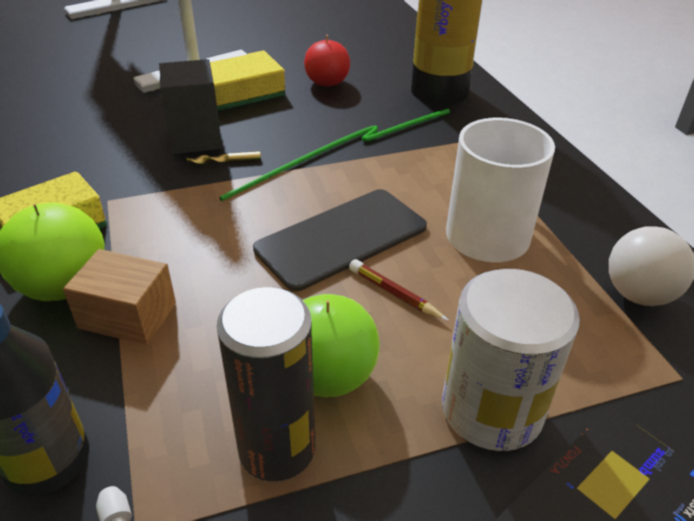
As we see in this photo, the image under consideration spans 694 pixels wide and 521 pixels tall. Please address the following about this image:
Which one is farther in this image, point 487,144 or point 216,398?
point 487,144

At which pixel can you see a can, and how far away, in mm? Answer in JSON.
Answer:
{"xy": [507, 357], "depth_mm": 388}

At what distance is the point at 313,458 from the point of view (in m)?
0.449

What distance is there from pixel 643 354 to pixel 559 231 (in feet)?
0.529

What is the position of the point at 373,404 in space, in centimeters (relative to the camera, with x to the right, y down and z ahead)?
(2.0, 10.6, 48.3)

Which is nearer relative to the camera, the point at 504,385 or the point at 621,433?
the point at 504,385

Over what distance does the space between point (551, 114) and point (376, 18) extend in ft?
4.391

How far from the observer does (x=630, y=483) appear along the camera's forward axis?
41.3 cm

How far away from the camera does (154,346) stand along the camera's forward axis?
523 millimetres

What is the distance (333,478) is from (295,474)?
2.6cm

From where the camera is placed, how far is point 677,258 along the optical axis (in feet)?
1.709

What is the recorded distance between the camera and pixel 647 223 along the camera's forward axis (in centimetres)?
65.5

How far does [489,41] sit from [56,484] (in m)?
2.593

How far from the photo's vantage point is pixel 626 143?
6.822 ft

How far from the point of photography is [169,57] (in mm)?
930

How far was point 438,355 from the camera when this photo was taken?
519 millimetres

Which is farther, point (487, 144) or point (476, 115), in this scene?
point (476, 115)

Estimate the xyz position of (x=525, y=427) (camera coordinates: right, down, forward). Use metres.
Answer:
(0.119, 0.111, 0.435)
